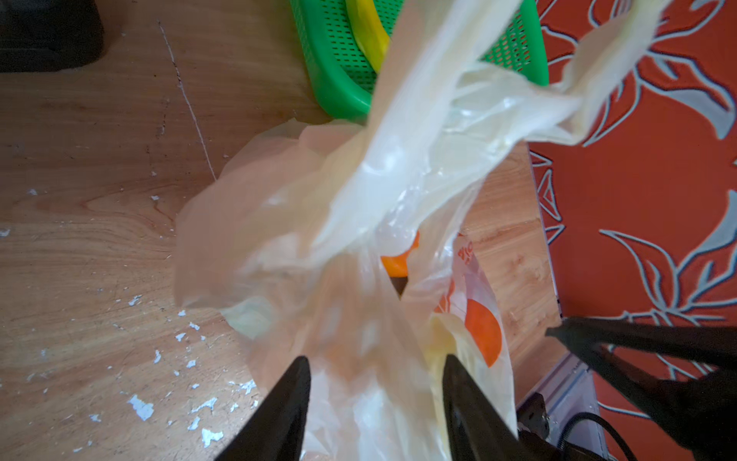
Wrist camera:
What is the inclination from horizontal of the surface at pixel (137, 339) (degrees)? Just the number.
0

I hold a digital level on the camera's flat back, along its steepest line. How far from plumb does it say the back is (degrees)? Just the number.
60

